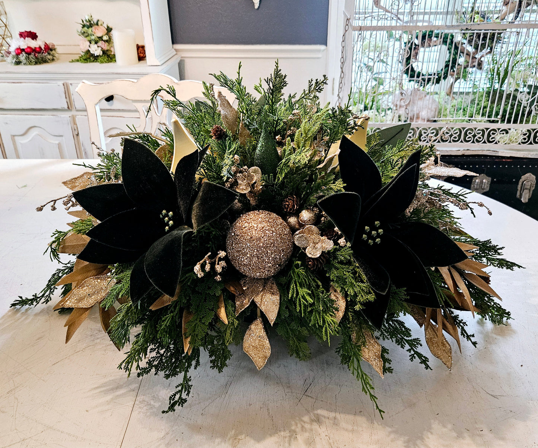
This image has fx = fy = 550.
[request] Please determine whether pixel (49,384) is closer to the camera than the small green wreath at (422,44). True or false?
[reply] true
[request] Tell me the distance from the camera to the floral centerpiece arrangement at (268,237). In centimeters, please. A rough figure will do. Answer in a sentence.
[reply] The depth of the floral centerpiece arrangement at (268,237) is 76 cm.
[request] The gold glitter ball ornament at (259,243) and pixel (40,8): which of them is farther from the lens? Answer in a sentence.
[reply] Of the gold glitter ball ornament at (259,243) and pixel (40,8), the camera is farther from pixel (40,8).
